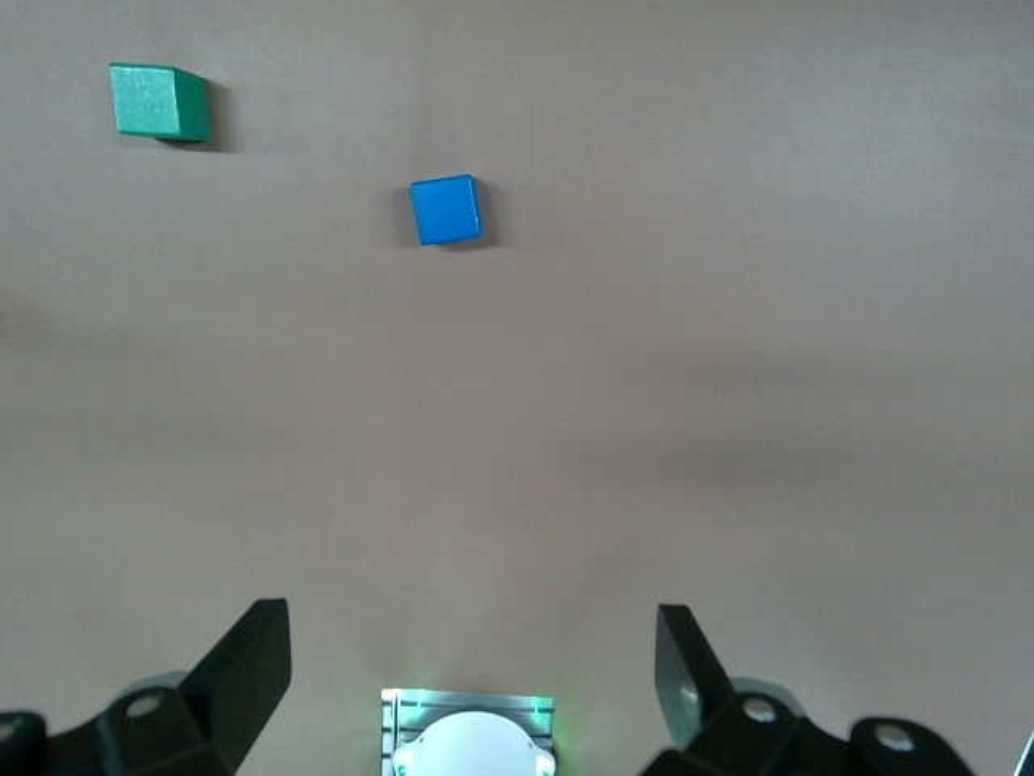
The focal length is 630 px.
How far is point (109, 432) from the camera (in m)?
0.603
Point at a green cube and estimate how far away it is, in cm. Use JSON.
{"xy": [159, 97], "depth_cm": 46.8}
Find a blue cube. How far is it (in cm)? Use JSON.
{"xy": [443, 201], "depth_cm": 49.6}
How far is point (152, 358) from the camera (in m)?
0.581
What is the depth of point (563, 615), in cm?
67.1
